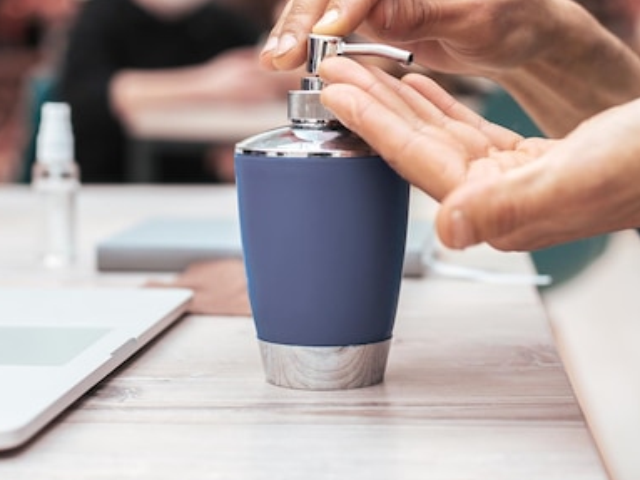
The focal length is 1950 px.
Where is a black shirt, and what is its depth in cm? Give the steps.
Location: (139, 49)
Edges: (76, 159), (209, 2)
Apparent span = √((209 - 76)² + (159 - 2)²) = 206 px
Actual span ≈ 37.4 cm
Depth = focal length × actual span / apparent span = 1950 × 37.4 / 206 = 354.0 cm
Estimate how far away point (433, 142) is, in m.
1.347
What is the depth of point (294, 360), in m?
1.395
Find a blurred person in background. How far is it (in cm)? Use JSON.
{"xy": [161, 44], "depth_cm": 362.2}
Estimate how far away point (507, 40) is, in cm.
159.1
